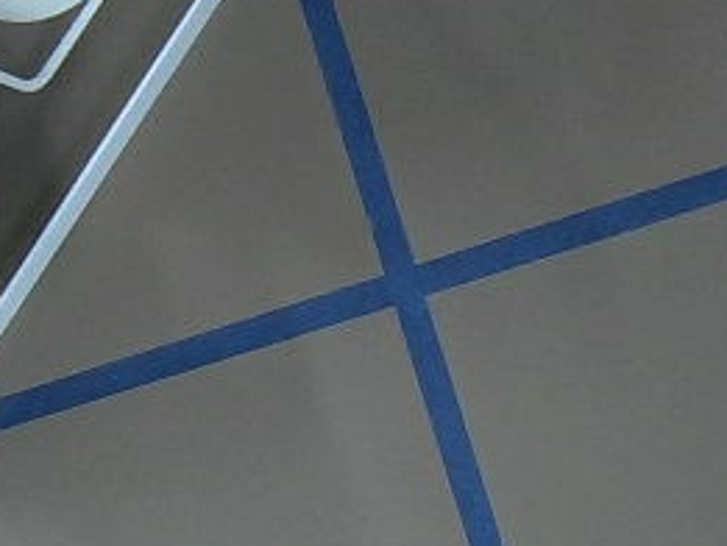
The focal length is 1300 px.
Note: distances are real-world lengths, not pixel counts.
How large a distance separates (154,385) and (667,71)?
18.2cm

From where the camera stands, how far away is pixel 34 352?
40.9cm

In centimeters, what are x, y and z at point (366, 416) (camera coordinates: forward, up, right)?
(39.3, -4.4, 0.1)

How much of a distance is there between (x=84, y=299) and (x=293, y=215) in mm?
71

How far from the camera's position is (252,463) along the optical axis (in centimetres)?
39.7

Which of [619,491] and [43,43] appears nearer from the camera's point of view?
[619,491]

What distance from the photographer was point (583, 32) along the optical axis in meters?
0.395

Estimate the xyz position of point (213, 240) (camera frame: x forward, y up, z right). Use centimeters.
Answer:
(40.4, 1.0, -4.6)

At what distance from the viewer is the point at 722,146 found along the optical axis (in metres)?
0.387

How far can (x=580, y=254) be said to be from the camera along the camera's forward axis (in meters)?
0.389

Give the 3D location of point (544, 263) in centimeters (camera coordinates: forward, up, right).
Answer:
(39.1, 0.3, 5.4)

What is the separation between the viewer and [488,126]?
396 mm

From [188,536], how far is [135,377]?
52 mm

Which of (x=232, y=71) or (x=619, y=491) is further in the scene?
(x=232, y=71)

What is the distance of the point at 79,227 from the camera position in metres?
0.410

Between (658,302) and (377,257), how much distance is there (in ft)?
0.281

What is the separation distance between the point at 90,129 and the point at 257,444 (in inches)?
4.35

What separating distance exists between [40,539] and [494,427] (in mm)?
146

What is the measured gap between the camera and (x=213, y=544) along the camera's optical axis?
39.6 cm

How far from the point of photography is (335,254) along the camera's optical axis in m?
0.399
